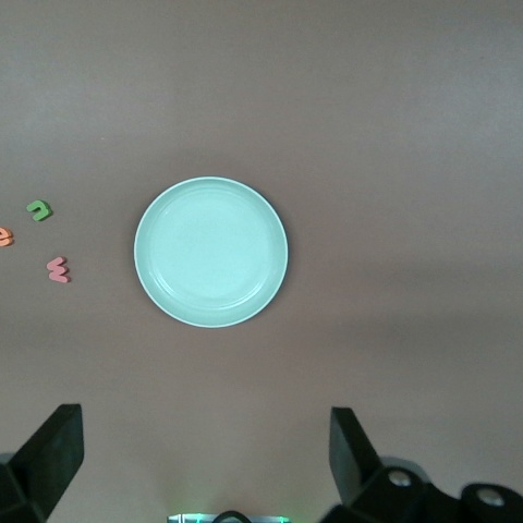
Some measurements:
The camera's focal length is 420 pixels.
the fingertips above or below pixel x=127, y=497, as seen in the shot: above
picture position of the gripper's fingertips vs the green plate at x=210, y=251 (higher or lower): lower
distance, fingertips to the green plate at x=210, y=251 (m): 0.41
